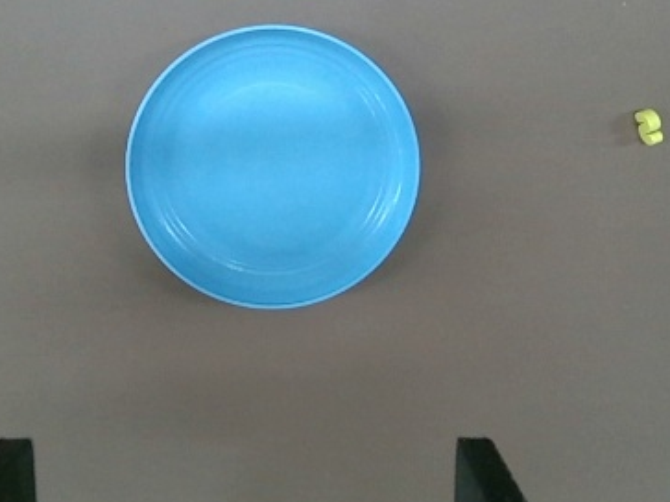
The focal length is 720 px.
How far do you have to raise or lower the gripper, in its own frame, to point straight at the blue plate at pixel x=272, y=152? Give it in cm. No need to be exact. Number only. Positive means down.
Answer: -5
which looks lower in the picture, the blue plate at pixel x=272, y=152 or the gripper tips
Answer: the gripper tips
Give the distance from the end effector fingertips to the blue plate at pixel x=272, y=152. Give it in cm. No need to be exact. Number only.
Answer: 34
